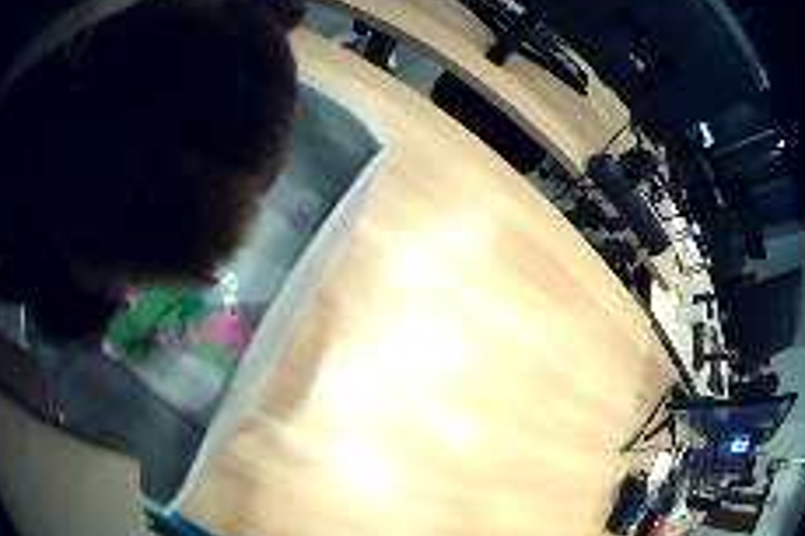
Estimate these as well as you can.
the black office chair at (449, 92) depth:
77.4 cm.
